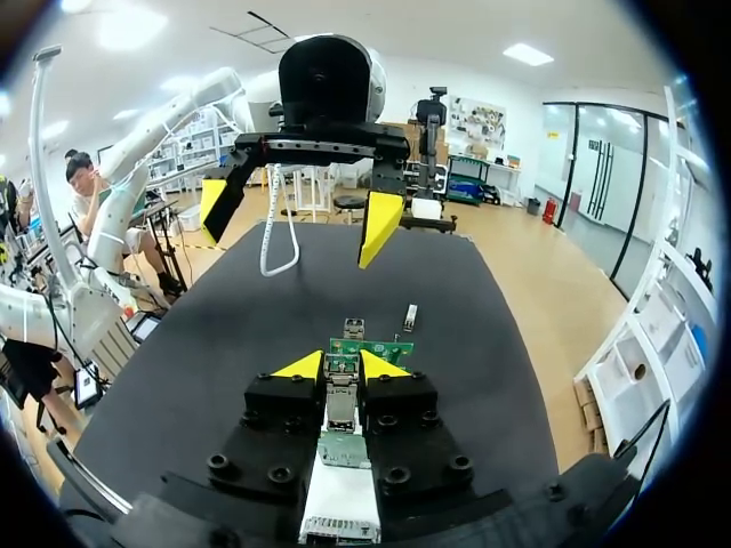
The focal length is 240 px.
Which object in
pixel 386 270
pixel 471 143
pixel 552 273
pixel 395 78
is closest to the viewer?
pixel 386 270

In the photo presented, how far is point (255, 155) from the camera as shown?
0.163m

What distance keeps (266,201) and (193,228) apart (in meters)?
1.175

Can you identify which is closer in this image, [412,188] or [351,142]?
[351,142]

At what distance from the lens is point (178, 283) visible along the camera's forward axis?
4.819 ft

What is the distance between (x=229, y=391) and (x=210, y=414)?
0.153 ft

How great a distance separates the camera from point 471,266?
52.9 centimetres

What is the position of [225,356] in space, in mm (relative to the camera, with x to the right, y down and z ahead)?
(-193, 138, 317)

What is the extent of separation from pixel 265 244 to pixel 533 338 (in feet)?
5.309

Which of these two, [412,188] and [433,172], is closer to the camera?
[433,172]

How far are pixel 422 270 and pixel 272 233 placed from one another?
0.437 m

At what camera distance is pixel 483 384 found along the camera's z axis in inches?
10.83

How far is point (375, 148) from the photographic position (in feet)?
0.537

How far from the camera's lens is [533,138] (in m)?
2.947

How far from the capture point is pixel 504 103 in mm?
2777

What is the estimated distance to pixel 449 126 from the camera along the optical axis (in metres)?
3.226

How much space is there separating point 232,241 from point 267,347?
2221 millimetres

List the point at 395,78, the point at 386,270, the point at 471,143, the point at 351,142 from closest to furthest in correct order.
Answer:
the point at 351,142 < the point at 386,270 < the point at 395,78 < the point at 471,143

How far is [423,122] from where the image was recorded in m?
2.047

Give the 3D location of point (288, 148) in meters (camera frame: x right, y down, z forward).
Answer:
(-0.050, -0.094, 0.172)

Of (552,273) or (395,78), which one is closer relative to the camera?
(552,273)

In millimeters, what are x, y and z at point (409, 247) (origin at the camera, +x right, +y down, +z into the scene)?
(149, -51, 609)

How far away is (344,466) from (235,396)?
172 mm
